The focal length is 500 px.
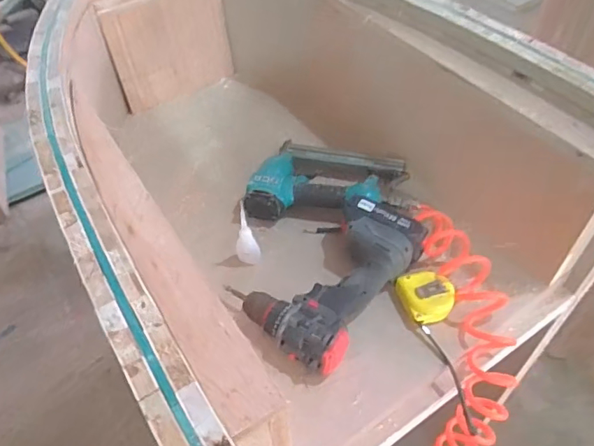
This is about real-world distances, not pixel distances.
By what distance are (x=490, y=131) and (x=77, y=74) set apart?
57.8 centimetres

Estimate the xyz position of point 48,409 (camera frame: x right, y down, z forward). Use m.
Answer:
(-0.793, 0.597, 1.609)

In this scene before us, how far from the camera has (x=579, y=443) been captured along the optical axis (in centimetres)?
153.7

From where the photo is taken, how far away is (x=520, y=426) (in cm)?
164.5

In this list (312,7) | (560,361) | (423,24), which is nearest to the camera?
(423,24)

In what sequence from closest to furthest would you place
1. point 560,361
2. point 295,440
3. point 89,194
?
point 89,194 → point 295,440 → point 560,361

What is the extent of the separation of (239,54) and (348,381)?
0.701 m

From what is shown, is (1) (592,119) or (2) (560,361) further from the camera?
(2) (560,361)

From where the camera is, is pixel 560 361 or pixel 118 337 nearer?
pixel 118 337

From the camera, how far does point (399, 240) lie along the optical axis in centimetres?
65.0

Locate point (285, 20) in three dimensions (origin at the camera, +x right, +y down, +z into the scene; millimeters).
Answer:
(-21, -372, 926)

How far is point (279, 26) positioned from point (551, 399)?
1.438 metres

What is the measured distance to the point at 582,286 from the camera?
28.39 inches

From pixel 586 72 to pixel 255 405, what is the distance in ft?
1.773

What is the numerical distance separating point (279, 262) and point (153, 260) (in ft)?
0.950

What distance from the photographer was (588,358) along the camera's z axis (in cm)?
156.0

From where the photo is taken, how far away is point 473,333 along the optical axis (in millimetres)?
641

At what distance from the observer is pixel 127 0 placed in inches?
33.44

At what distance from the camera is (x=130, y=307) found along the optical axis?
40.0 centimetres

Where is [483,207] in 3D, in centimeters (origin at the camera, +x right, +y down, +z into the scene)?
(27.4, -2.3, 74.1)

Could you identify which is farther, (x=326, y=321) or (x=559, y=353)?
(x=559, y=353)

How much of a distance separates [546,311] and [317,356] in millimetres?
361

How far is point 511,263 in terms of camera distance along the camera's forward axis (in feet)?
2.311
